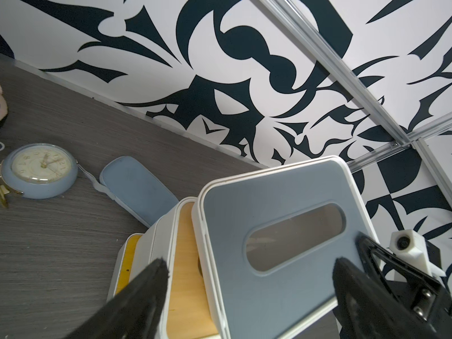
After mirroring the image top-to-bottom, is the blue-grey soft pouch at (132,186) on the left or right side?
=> left
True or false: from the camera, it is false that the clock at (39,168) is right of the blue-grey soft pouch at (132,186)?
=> true
